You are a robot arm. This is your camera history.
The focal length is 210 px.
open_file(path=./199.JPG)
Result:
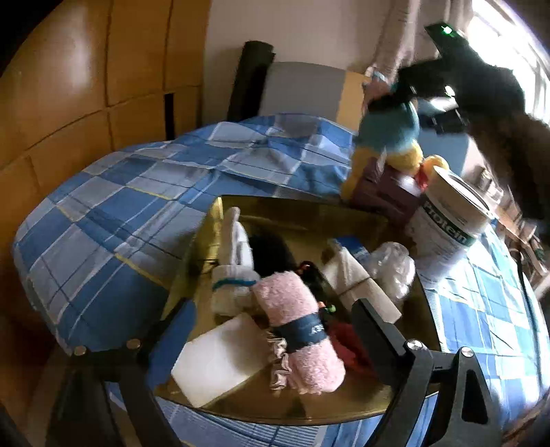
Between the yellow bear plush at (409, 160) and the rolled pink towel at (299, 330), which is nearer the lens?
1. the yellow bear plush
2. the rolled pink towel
2.
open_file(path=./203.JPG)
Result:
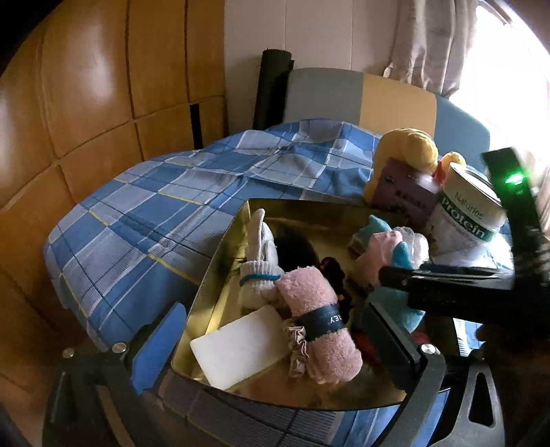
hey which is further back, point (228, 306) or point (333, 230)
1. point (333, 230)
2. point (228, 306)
1.
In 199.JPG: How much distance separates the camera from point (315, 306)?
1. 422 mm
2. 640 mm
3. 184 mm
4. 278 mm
3.
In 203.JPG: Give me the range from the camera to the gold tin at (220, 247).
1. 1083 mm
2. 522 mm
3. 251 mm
3.
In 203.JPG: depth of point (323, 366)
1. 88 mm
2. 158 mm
2.
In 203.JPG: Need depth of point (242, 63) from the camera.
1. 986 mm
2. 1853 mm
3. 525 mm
1.
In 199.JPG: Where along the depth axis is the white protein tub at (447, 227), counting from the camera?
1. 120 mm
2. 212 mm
2.
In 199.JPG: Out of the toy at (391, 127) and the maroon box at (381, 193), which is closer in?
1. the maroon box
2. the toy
2.
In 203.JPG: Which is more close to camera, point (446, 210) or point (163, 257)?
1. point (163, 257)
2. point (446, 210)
2.
